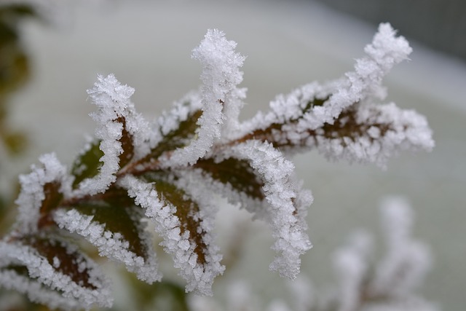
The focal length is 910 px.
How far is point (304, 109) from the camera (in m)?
0.148
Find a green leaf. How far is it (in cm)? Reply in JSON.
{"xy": [183, 214], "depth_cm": 14.2}
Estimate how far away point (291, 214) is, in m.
0.137
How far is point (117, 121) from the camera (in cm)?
13.7
